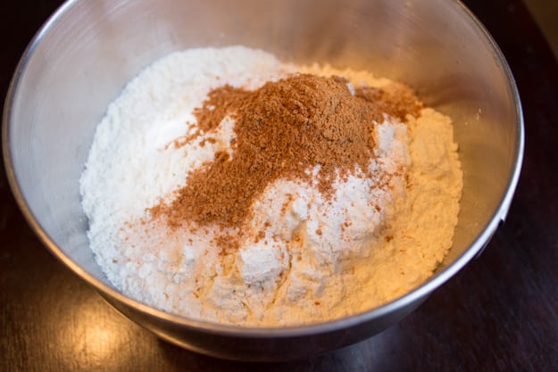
**Let me know the depth of the cinnamon powder pile.**
I'd say 32.8 cm.

**the camera and the spot at (45, 96) less than 20 cm apart?**
No.

**Estimate the true distance between the spot at (156, 253) and the cinnamon powder pile @ (282, 144).**
Looks like 7.0 cm.

**Roughly how far is the spot at (33, 255) from the spot at (45, 96) in the actual scene?**
That's roughly 7.4 cm.

